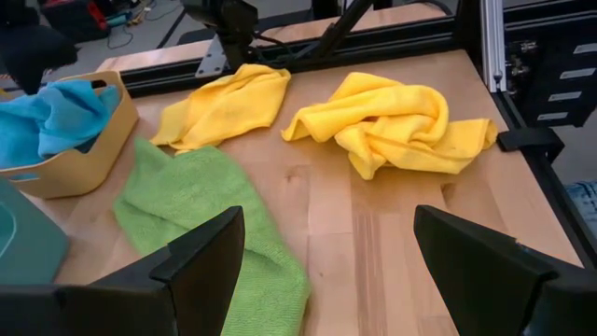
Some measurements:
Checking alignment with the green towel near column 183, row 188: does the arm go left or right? left
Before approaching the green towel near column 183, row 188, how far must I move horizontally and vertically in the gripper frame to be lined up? left: 0.155 meters / down: 0.090 meters
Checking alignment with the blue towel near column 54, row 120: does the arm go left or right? left
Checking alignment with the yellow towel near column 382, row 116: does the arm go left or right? right
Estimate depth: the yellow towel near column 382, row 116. 0.341 meters
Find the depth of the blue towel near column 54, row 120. 0.384 meters
